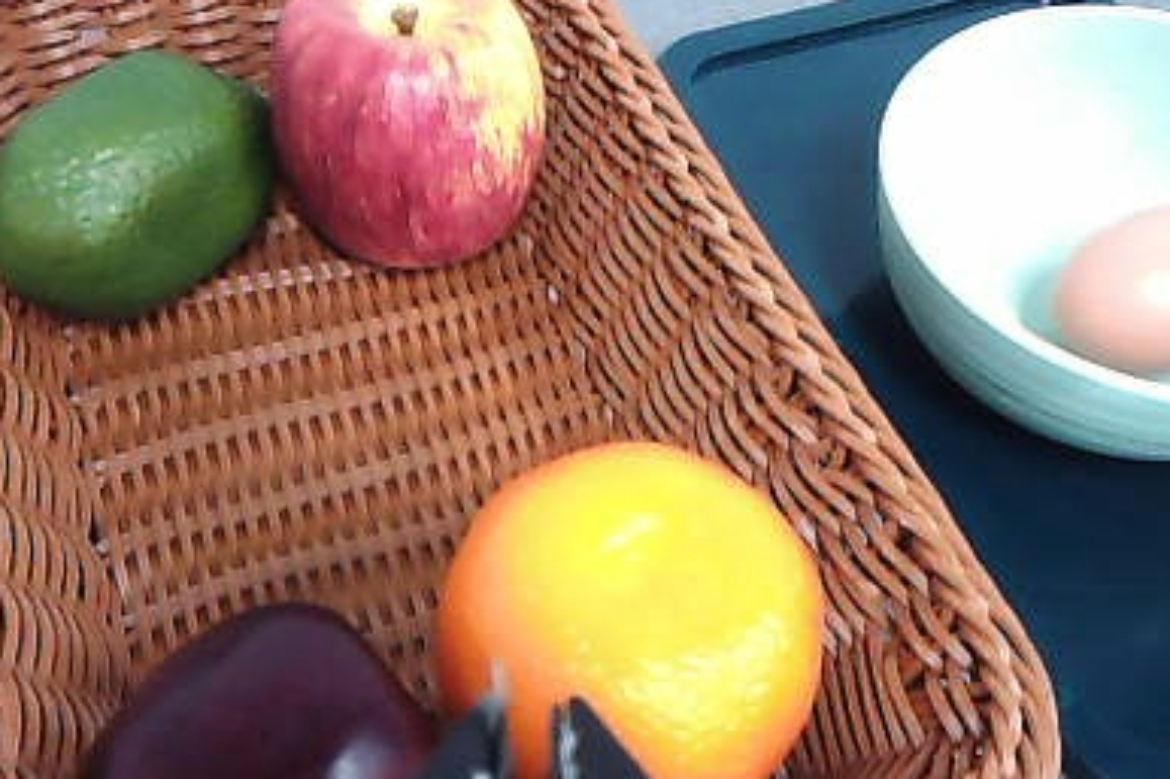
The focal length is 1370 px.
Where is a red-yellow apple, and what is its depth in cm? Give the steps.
Position in the image: (404, 65)
Edge pixels: (274, 116), (544, 116)
Size in pixels = 544 − 274 = 270 px
Actual size ≈ 6.7 cm
Distance = focal length × actual size ÷ size in pixels = 1370 × 6.7 ÷ 270 = 34.0 cm
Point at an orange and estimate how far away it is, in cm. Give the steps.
Position in the image: (628, 580)
Edge pixels: (440, 603), (819, 649)
Size in pixels = √((819 − 440)² + (649 − 603)²) = 382 px
Actual size ≈ 7.3 cm
Distance = focal length × actual size ÷ size in pixels = 1370 × 7.3 ÷ 382 = 26.2 cm
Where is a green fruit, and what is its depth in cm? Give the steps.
Position in the image: (128, 186)
Edge pixels: (0, 271), (260, 98)
Size in pixels = √((260 − 0)² + (271 − 98)²) = 312 px
Actual size ≈ 7.8 cm
Distance = focal length × actual size ÷ size in pixels = 1370 × 7.8 ÷ 312 = 34.2 cm
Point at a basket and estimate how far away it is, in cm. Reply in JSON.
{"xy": [95, 489], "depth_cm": 33.2}
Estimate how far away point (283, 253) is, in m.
0.382
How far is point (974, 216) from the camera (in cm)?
39.5
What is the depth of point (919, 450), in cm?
36.4
